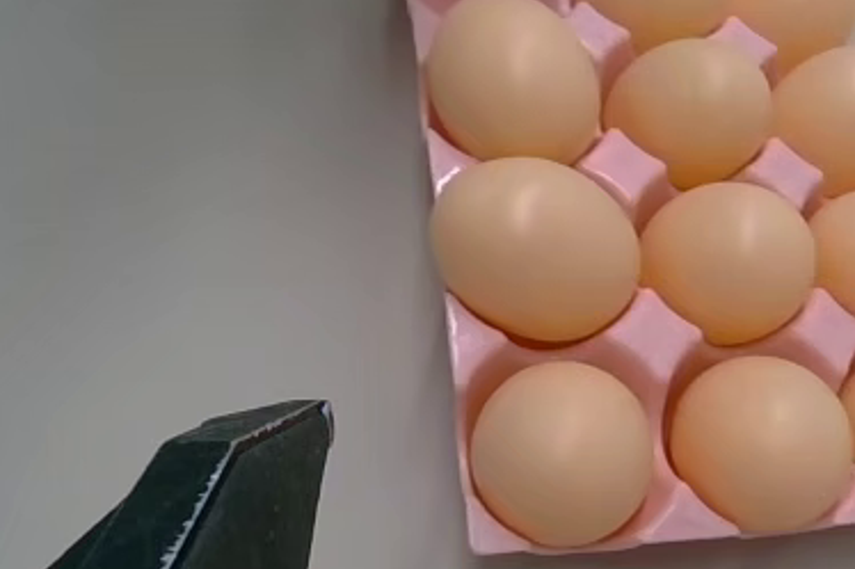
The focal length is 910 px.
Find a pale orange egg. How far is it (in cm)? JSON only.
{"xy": [757, 428], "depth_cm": 19.2}
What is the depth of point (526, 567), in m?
0.21
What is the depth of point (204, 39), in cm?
25.7
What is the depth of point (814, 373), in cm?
21.7
